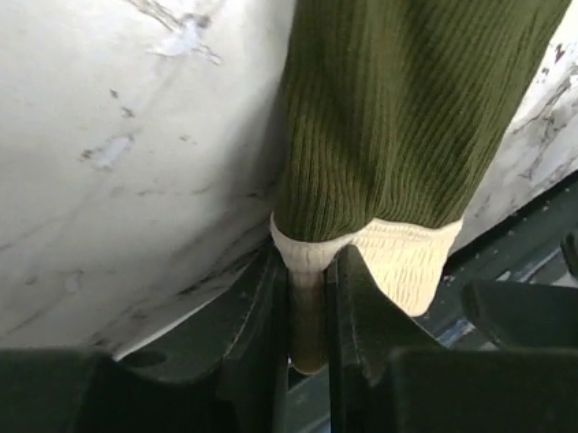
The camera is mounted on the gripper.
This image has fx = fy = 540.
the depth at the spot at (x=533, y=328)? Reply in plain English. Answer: Roughly 0.191 m.
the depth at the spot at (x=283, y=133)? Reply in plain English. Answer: Roughly 0.128 m.
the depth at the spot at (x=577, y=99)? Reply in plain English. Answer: Roughly 0.239 m.
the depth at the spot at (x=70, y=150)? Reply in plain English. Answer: Roughly 0.097 m.
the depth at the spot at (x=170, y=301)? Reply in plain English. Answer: Roughly 0.137 m.
